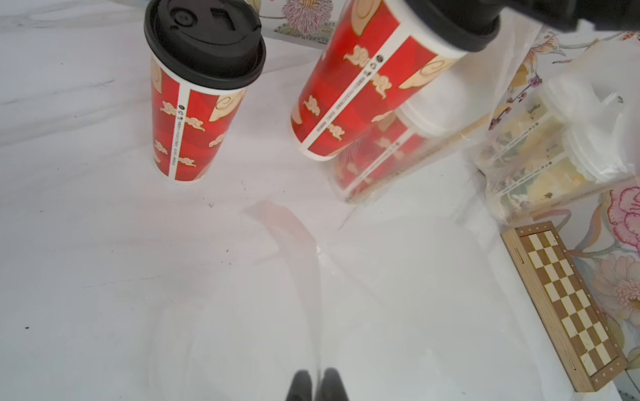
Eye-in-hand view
Of the two, the red-orange milk tea cup near (367, 77) and point (532, 55), which is closest to the camera? Tell me briefly.

Pretty sure it's the red-orange milk tea cup near (367, 77).

what depth is point (156, 181) at
Tell me briefly.

14.2 in.

I need the depth offset of point (612, 313) relative to point (577, 348), please. Tell me briefly.

4.2 in farther.

distance from camera to point (206, 0)? Tell me briefly.

I'd say 9.8 in.

Where along the depth axis is point (489, 12), counting from the camera? Tell me briefly.

Roughly 8.1 in.

